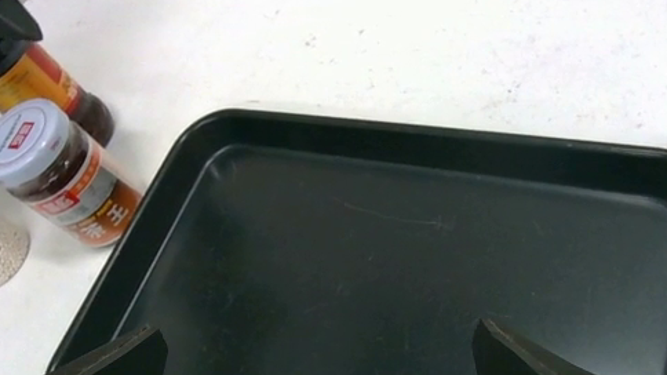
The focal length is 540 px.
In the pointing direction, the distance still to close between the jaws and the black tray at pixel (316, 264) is 5.3 inches.
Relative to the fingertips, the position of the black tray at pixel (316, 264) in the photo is higher.
